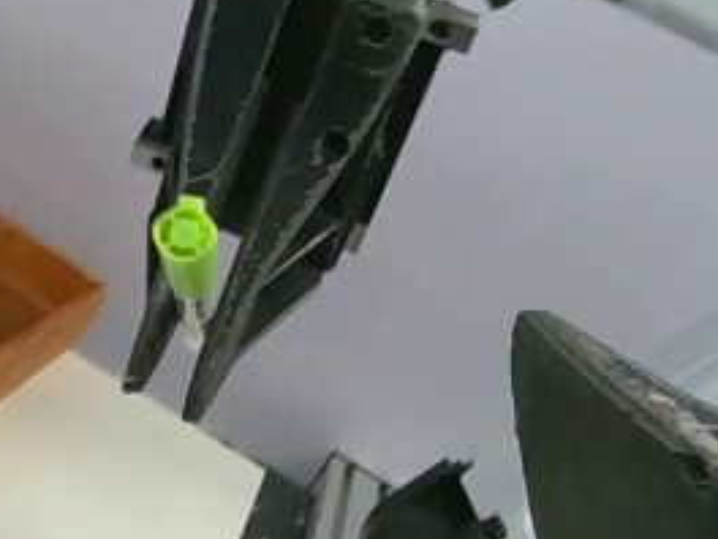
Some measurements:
Input: the depth at the spot at (20, 140)? Measure in centimeters. A rough figure will do.
Output: roughly 78 centimeters
Input: How far does the spot at (626, 164) lie from the point of view of this shot? Measure in centimeters. A rough figure will do.
Output: roughly 76 centimeters
Input: Report the depth value at the spot at (311, 507). Measure in centimeters. A rough figure will do.
Output: roughly 76 centimeters
